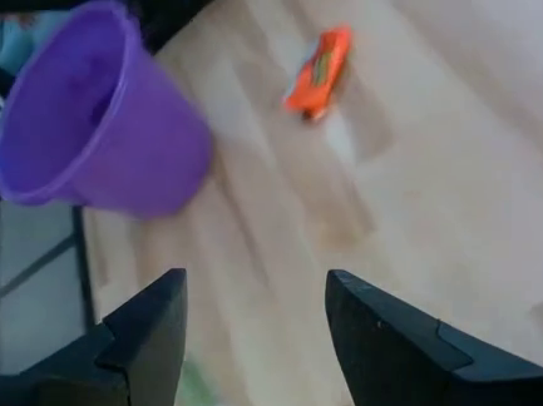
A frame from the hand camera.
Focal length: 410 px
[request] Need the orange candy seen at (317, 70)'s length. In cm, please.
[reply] around 7.9 cm
